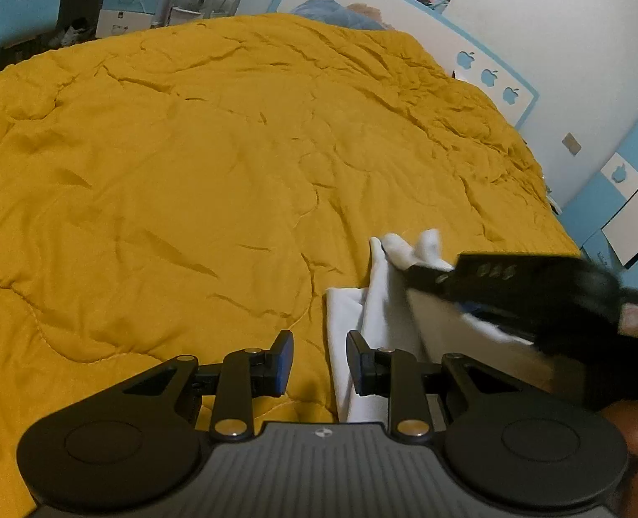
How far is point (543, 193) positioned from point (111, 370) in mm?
1675

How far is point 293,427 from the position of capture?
62 mm

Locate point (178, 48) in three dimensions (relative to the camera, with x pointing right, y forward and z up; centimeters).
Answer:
(-27.7, 45.9, 41.5)

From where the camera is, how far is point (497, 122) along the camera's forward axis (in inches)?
44.76

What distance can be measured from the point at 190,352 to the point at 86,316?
0.069 metres

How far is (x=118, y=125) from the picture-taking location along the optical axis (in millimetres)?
265

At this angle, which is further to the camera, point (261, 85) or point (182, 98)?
point (261, 85)

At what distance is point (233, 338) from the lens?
0.611ft

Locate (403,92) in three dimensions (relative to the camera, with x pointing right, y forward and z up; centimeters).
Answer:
(32.0, 102.5, 63.4)

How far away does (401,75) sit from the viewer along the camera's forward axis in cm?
104.8

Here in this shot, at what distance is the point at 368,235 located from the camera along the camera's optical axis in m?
0.327

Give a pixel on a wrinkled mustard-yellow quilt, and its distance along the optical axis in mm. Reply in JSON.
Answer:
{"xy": [197, 186], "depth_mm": 259}

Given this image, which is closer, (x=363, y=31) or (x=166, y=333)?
(x=166, y=333)

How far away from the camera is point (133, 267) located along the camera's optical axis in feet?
0.589

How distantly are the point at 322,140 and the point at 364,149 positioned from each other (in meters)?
0.085

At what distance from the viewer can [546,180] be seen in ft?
5.775

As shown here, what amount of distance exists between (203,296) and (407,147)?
547 mm

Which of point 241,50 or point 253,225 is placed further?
point 241,50
